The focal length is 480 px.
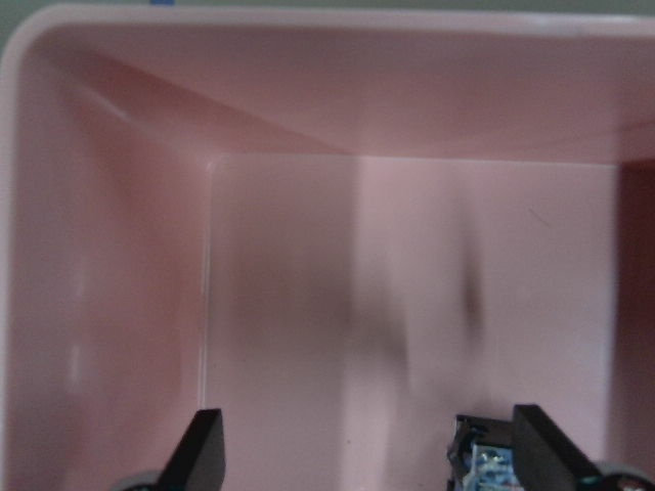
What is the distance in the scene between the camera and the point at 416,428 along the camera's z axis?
0.603ft

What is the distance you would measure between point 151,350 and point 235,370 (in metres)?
0.044

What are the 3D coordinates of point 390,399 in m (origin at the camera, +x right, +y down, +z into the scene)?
(0.024, 0.059, 0.184)

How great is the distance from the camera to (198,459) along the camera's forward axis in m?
0.119

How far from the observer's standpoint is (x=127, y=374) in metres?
0.137

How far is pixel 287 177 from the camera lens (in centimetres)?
18.5

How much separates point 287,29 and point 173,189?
8.9 centimetres

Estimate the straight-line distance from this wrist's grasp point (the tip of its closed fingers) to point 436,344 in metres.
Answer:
0.042

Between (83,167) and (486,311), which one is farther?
(486,311)

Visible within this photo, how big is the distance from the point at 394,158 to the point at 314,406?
0.101m

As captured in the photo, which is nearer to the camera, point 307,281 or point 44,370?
point 44,370

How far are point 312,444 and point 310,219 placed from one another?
88 mm

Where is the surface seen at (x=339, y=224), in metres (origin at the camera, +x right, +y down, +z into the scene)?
(0.004, -0.009, 0.184)

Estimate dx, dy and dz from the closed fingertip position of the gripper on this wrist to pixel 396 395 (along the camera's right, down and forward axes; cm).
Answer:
(1.4, 0.0, 2.4)

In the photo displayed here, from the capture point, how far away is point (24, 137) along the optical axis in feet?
0.302

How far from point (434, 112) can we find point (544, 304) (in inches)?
3.71

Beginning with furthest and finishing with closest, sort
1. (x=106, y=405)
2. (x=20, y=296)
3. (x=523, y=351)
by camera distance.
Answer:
(x=523, y=351), (x=106, y=405), (x=20, y=296)

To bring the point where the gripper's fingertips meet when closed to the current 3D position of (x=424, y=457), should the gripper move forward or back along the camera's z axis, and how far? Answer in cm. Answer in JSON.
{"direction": "forward", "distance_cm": 2.3}

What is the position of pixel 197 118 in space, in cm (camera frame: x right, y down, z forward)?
(-4.0, -3.9, 14.2)

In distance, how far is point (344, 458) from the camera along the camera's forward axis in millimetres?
185

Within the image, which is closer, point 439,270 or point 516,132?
point 516,132

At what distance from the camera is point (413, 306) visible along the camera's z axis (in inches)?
7.21

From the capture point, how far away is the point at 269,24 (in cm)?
8.6

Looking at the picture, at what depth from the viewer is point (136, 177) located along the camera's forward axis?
0.137 meters

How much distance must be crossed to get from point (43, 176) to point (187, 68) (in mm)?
38

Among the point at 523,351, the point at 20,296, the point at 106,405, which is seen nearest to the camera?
the point at 20,296

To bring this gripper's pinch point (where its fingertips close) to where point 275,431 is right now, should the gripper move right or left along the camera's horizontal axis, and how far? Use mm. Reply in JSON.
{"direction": "left", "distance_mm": 33}
